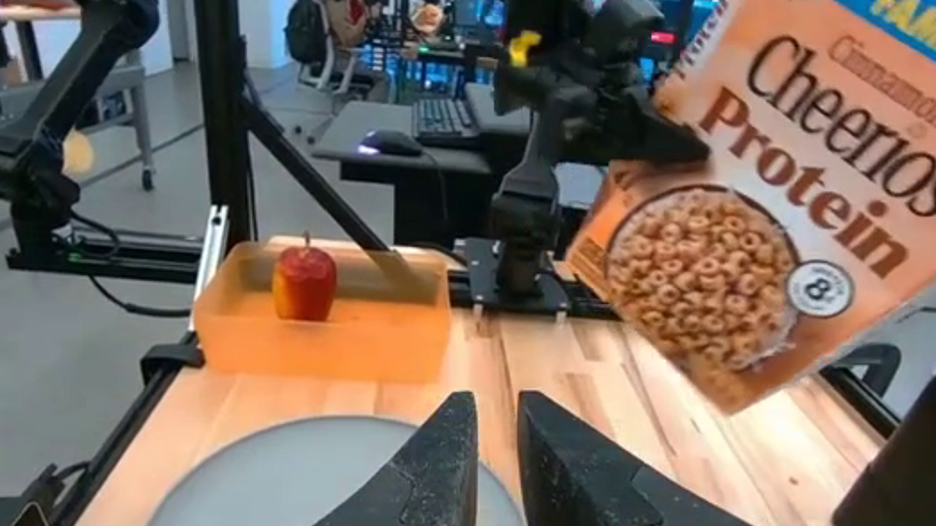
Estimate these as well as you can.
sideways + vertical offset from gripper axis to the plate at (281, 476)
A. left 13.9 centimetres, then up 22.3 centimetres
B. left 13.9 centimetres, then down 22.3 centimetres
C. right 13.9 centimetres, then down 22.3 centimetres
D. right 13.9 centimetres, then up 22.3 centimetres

B. left 13.9 centimetres, then down 22.3 centimetres

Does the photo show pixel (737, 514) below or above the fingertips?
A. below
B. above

A. below

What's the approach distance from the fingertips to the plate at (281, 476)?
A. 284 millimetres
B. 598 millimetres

A. 284 millimetres

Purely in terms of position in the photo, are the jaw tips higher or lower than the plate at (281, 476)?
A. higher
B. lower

A. higher

